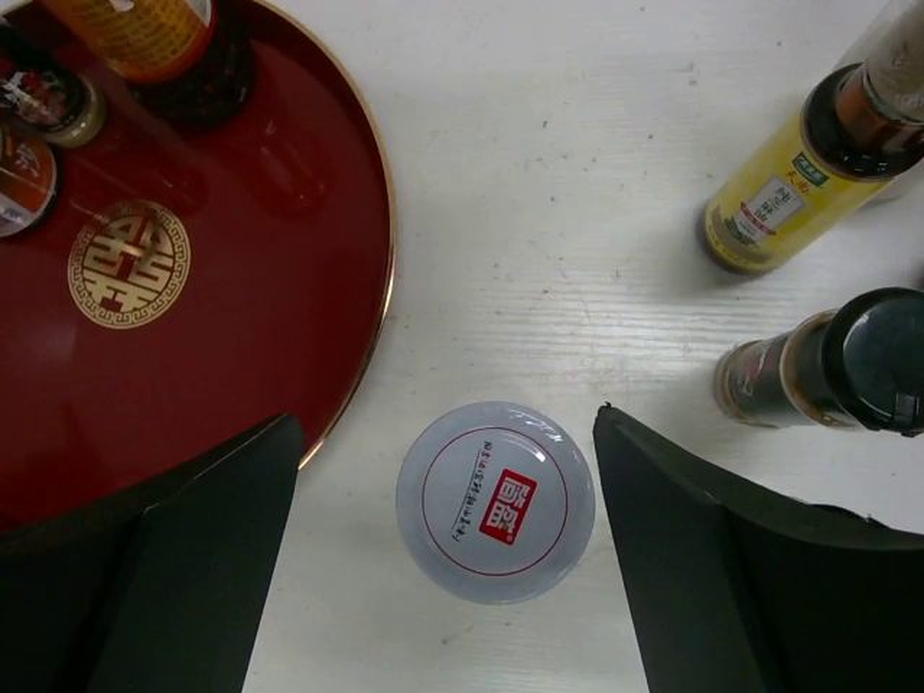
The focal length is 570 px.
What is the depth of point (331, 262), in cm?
28.4
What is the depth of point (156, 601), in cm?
8.1
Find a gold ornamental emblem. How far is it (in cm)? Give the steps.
Pixel: (130, 253)
Endpoints: (129, 202), (129, 328)
Apparent size = 328 - 202 = 126 px
Actual size ~ 6.9 cm
Distance = focal length * actual size / apparent size = 570 * 6.9 / 126 = 31.2 cm
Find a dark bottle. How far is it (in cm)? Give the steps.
Pixel: (44, 94)
Endpoints: (19, 121), (59, 65)
Apparent size = sqrt((59 - 19)**2 + (121 - 65)**2) = 69 px
Actual size ~ 3.4 cm
Distance = focal length * actual size / apparent size = 570 * 3.4 / 69 = 28.1 cm
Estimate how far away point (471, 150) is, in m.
0.289
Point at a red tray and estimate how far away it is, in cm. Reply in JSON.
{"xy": [123, 383], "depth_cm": 28.9}
